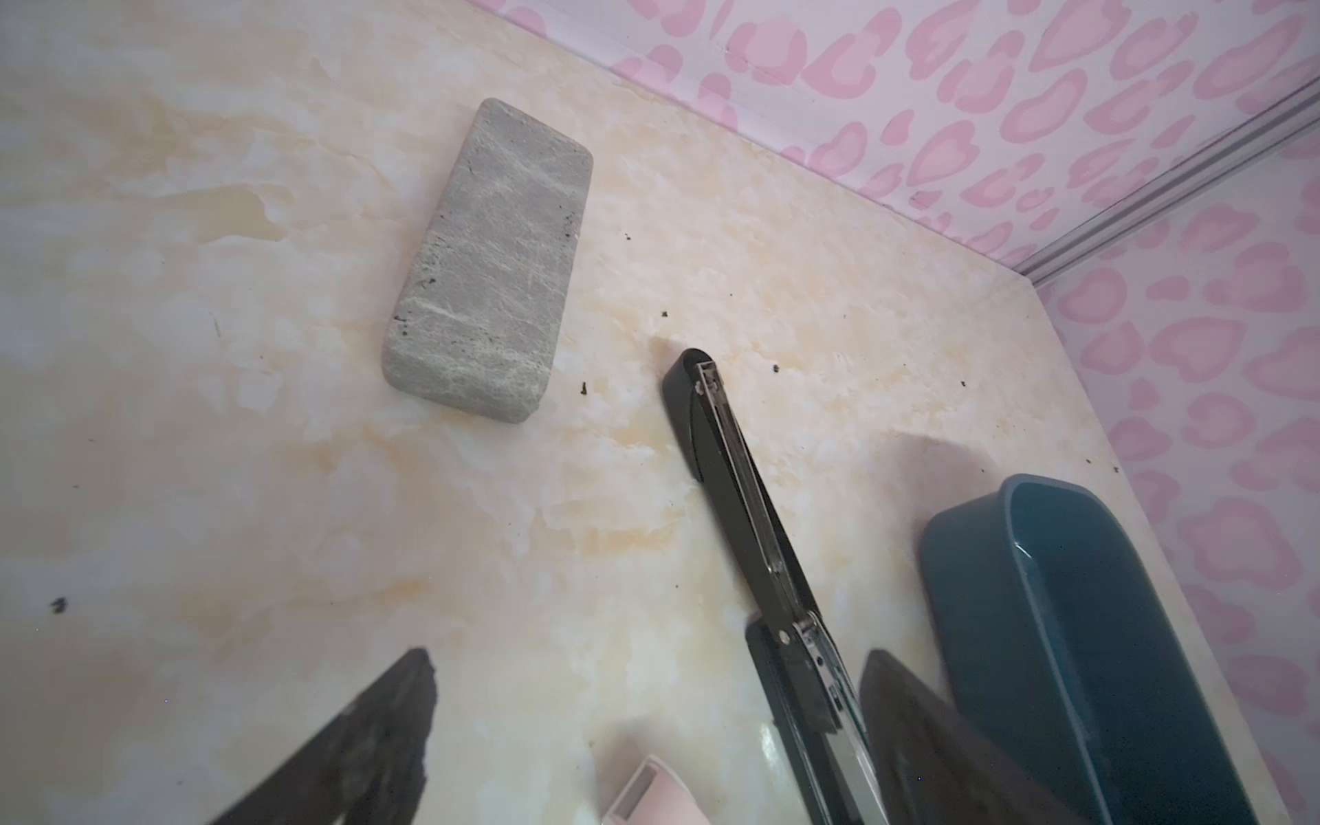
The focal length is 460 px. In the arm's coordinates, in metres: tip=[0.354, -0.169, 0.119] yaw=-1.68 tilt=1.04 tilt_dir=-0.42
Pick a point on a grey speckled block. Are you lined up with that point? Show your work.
Grey speckled block: at (478, 311)
Spot straight below the gripper: (507, 680)
Offset right in the picture ≈ -0.037 m
Offset up in the picture ≈ 0.129 m
Picture right, in the arm's axes = (cos(yaw), sin(yaw)) = (cos(-1.68), sin(-1.68)) = (-0.109, -0.994)
Picture up, in the arm's axes = (-sin(yaw), cos(yaw)) = (0.994, -0.109)
Move = offset right × picture right + offset up × picture up = -0.037 × (-0.109, -0.994) + 0.129 × (0.994, -0.109) = (0.132, 0.023) m
New position = tip + move = (0.354, -0.169) + (0.132, 0.023) = (0.486, -0.146) m
Length of the move = √(0.132² + 0.023²) = 0.134 m
Lined up (within 0.02 m)? 0.134 ≥ 0.02, so no
